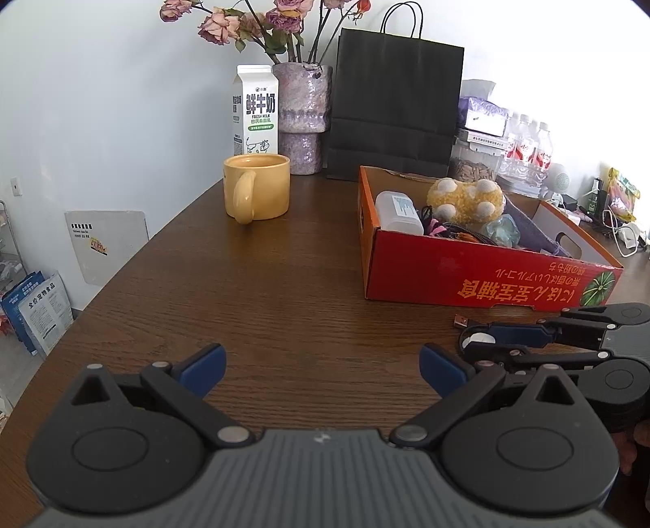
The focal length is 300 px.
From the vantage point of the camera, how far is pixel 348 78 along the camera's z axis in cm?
50.6

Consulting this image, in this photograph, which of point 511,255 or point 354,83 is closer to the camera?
point 511,255

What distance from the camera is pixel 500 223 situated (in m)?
0.34

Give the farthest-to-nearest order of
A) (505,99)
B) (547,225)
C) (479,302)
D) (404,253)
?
(505,99) > (547,225) > (479,302) > (404,253)

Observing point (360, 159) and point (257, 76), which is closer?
point (257, 76)

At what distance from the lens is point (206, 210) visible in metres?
0.43

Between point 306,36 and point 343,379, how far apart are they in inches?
27.20

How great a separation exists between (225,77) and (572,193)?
101.3 centimetres

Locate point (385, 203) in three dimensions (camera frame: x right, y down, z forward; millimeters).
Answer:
(66, -72, 312)

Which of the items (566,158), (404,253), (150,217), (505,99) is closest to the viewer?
(404,253)

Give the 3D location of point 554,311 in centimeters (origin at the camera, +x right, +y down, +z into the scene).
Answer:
(26.1, 4.5, 26.8)

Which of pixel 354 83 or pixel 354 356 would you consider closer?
pixel 354 356

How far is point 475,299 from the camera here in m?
0.27

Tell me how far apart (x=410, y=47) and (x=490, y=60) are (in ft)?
0.81

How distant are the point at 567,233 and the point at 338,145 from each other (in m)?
0.46

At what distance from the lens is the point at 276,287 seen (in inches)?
11.18

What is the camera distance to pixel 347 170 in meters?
0.60

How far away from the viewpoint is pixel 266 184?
0.38 meters

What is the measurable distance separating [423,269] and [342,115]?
0.43 metres

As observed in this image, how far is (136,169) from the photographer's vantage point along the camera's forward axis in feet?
2.41

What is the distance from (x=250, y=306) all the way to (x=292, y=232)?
5.97 inches

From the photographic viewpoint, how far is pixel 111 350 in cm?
19.6

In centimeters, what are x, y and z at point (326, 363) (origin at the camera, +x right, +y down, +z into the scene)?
(0.2, 6.6, 21.1)
